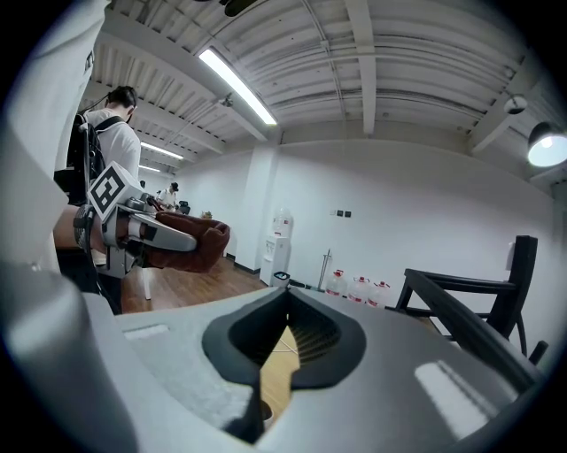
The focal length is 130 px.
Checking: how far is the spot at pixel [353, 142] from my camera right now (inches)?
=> 62.3 inches
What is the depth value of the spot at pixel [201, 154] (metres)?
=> 3.502 metres
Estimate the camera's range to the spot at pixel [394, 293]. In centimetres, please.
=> 124.3 centimetres
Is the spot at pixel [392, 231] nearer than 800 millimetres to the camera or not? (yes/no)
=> No
